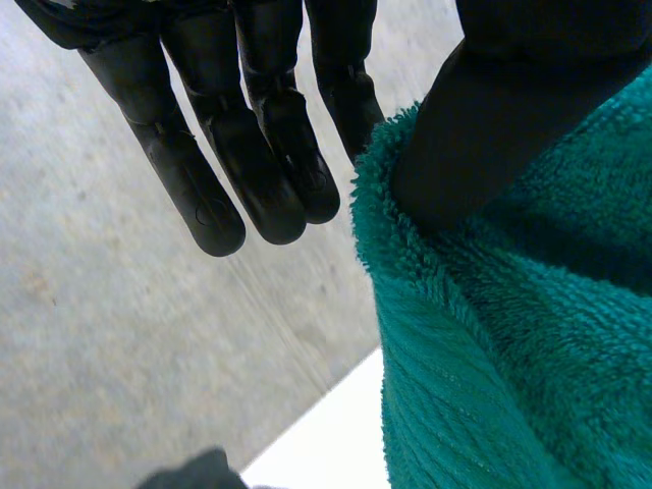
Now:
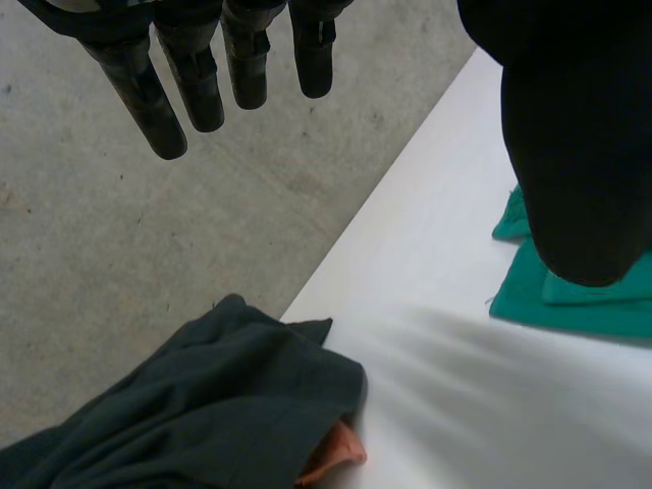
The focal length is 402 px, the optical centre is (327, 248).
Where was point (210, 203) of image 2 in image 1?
[219, 332]
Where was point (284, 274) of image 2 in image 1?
[267, 418]
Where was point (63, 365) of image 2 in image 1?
[18, 466]
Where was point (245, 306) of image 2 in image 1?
[226, 468]
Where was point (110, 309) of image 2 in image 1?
[89, 415]
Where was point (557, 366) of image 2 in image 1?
out of view
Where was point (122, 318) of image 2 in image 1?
[97, 427]
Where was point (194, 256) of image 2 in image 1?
[187, 379]
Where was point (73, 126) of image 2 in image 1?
[123, 237]
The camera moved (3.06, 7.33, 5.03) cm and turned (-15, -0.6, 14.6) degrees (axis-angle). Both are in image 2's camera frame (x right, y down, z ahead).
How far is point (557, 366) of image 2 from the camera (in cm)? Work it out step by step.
Same point in image 1: out of view, so can't triangulate
Depth ≈ 21.2 cm
